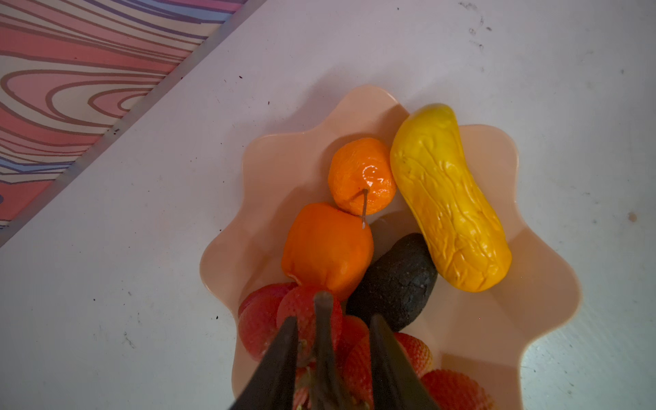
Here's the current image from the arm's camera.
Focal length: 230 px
> Measured only along the gripper's pointing direction, how far away from the fingertips is the dark avocado?
A. 134 millimeters B. 32 millimeters C. 66 millimeters
C
> Measured only along the gripper's pointing direction, how far away from the fingertips is the long yellow-orange fruit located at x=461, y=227?
A. 40 millimeters B. 58 millimeters C. 84 millimeters
B
> Measured only along the gripper's pointing direction, how far away from the fingertips is the large orange located at x=329, y=245?
A. 36 millimeters B. 73 millimeters
B
> Measured only along the gripper's pointing direction, how far away from the fingertips is the fruit bowl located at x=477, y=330?
A. 52 millimeters B. 75 millimeters
A
> How much do the fingers need to go left or right to get in line with the fruit bowl?
A. left: 113 millimeters B. right: 113 millimeters
B
